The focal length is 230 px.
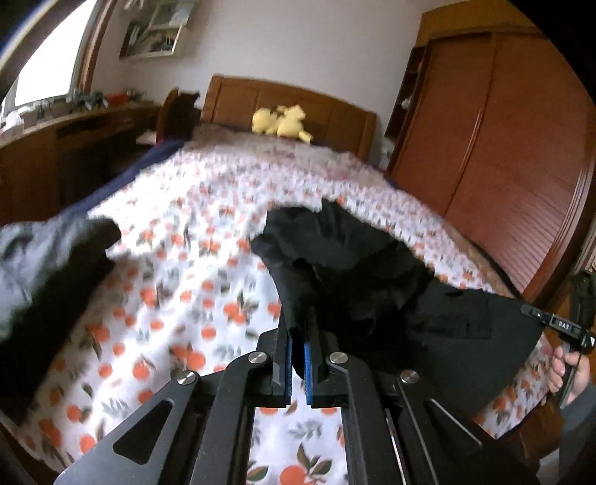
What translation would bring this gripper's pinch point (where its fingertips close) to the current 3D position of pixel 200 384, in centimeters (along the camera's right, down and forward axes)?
(-3.2, 1.0, -6.6)

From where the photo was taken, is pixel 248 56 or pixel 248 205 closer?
pixel 248 205

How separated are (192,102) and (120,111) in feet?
1.567

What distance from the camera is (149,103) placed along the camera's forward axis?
50.67 inches

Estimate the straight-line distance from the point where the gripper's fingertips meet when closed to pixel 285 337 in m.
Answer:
0.039

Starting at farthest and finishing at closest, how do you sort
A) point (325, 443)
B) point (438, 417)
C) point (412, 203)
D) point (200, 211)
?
1. point (412, 203)
2. point (200, 211)
3. point (325, 443)
4. point (438, 417)

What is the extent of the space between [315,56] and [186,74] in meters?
1.089

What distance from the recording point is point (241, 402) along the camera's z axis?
0.182ft

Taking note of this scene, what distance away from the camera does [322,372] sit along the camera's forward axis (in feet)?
0.243

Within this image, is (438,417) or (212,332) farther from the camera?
(212,332)

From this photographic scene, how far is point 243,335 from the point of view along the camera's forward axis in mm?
290

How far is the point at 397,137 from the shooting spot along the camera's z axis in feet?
5.703

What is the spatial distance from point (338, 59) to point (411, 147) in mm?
977

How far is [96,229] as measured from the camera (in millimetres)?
232

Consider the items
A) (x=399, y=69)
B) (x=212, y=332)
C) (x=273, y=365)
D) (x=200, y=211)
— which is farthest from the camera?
(x=399, y=69)

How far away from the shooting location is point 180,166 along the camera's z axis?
78.6cm

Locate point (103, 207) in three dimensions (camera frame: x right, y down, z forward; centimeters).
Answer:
(-50.8, -11.9, 44.9)

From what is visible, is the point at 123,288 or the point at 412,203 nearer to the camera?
the point at 123,288

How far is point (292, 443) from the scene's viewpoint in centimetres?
18.0

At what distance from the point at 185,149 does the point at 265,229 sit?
0.808 meters

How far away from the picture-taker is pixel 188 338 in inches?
10.24

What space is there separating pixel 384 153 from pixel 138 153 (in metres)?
1.936

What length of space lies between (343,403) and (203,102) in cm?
210.9

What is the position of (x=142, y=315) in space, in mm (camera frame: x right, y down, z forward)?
(-211, 86, 260)

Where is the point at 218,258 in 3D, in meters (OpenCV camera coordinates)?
(-0.142, 0.011, 0.412)

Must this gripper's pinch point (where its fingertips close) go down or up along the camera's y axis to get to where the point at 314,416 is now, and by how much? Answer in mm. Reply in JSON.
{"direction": "down", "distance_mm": 149}

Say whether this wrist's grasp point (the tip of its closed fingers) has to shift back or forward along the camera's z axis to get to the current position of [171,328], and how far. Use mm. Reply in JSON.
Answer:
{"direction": "forward", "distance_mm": 132}
